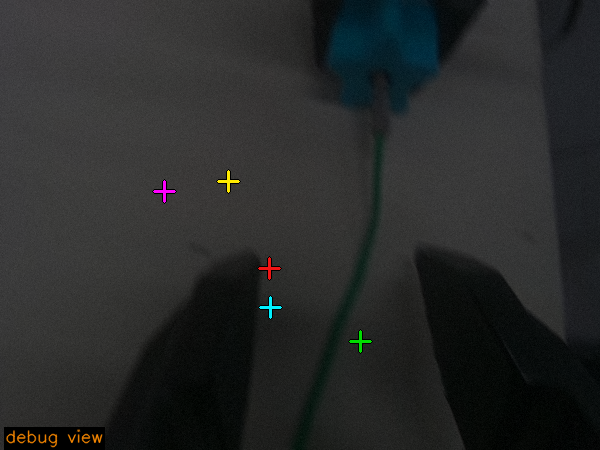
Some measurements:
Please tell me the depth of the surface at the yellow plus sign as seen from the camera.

approximately 11.5 cm

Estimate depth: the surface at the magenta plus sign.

approximately 11.2 cm

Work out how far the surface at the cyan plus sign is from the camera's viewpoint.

approximately 10.0 cm

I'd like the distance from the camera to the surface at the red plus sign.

approximately 10.4 cm

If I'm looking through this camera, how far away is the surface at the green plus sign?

approximately 9.9 cm

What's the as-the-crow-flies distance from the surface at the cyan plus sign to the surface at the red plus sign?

approximately 1.1 cm

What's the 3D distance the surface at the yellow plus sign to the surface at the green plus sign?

approximately 5.9 cm

